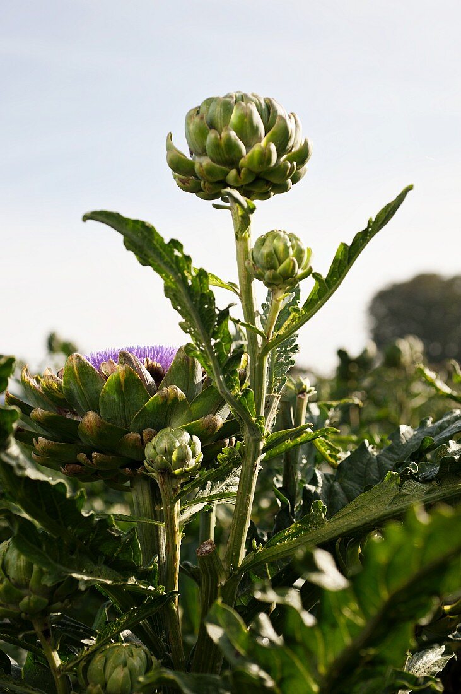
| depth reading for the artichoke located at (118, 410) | 0.731 metres. |
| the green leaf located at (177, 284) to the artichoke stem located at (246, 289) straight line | 0.067 metres. |
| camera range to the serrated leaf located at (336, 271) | 0.668 metres. |
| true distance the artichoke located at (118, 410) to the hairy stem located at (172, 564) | 0.116 metres. |
